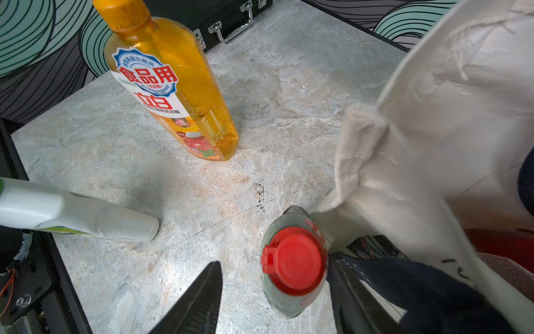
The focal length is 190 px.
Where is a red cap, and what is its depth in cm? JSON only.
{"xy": [292, 256], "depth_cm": 8.5}
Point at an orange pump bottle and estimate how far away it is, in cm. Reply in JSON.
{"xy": [156, 60], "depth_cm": 16.2}
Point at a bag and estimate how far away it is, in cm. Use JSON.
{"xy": [444, 85], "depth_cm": 13.8}
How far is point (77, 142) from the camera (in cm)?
37.6
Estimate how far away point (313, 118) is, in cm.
36.5
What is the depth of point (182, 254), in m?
0.282
